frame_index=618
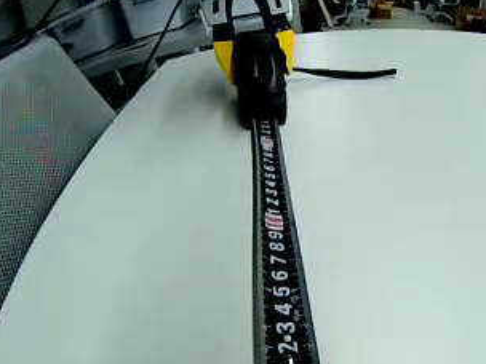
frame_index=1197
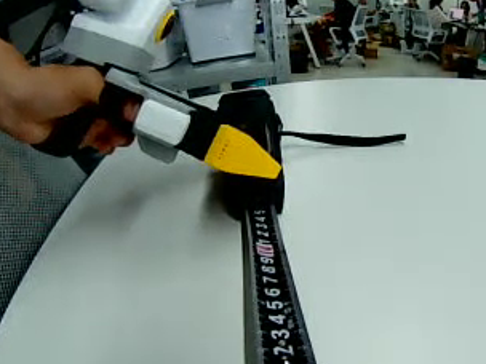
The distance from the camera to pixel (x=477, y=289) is 15 centimetres.
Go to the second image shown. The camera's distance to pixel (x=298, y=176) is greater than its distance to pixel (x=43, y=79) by 9 centimetres.
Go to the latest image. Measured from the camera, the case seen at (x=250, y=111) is 25 centimetres away.
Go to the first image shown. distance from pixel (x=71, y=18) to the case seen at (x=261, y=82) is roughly 140 centimetres
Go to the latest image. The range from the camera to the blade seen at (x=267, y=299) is 15 centimetres.
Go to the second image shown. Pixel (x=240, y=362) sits 15 centimetres from the camera.
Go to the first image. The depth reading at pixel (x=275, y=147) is 26 centimetres.
